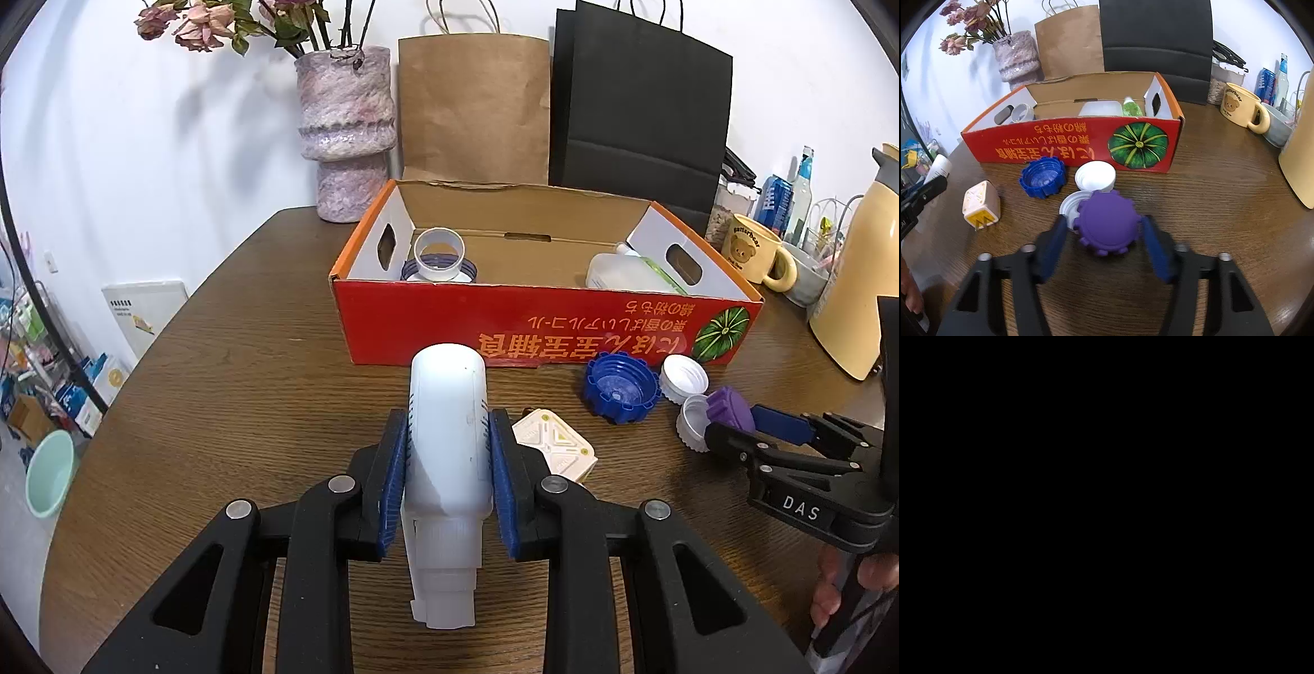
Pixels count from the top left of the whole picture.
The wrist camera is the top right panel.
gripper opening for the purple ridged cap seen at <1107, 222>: 0.049 m.
